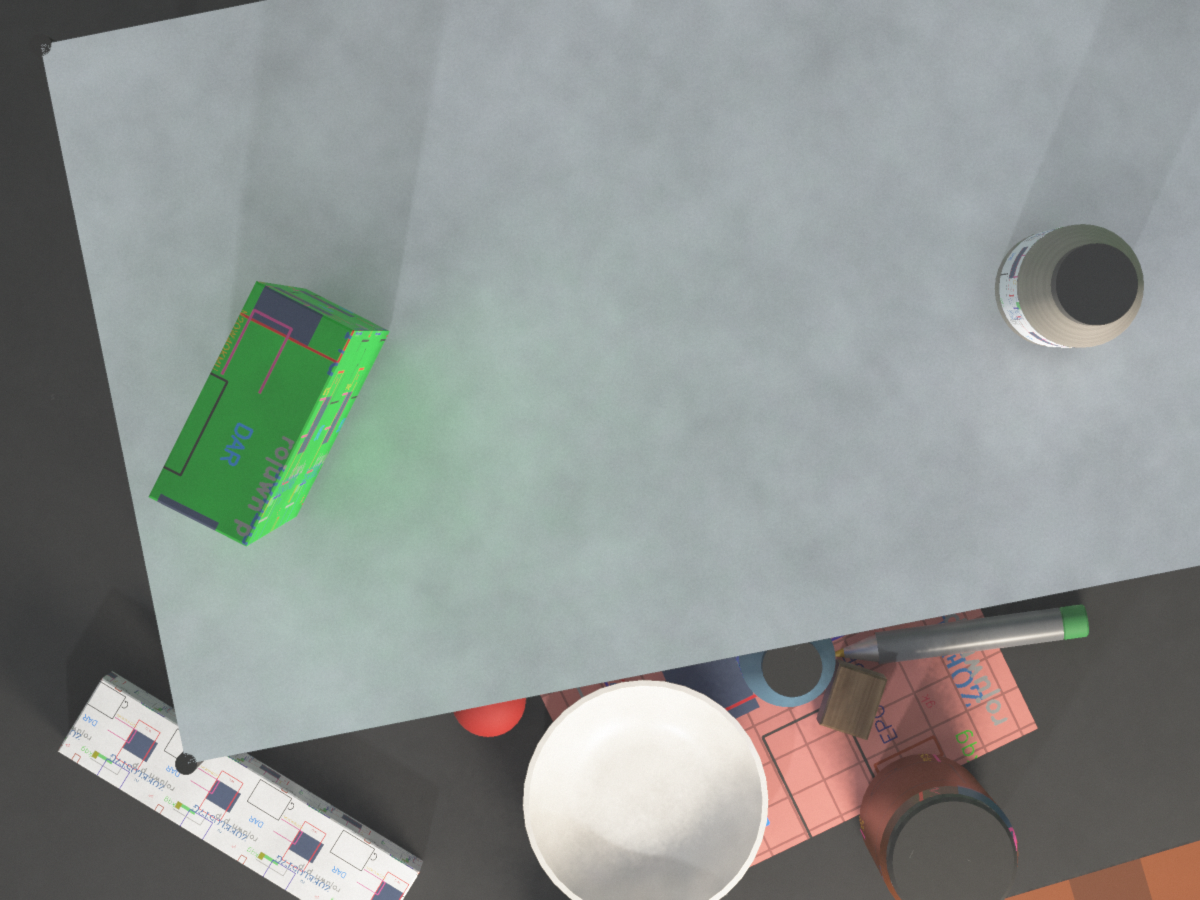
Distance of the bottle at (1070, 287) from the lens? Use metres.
1.15
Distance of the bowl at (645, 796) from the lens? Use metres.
1.69
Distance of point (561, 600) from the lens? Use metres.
1.26
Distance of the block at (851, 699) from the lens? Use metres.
1.67
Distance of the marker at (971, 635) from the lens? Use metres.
1.68
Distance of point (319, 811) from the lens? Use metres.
1.66
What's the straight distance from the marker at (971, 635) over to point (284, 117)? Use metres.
0.58
